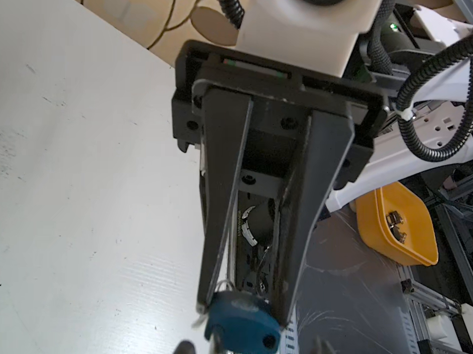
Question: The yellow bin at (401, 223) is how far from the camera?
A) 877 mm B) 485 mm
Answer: A

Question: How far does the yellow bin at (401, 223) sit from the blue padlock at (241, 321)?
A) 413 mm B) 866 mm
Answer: B

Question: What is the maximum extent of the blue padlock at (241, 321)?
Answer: 24 mm.

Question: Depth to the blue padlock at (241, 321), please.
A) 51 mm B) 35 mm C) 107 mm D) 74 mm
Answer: C

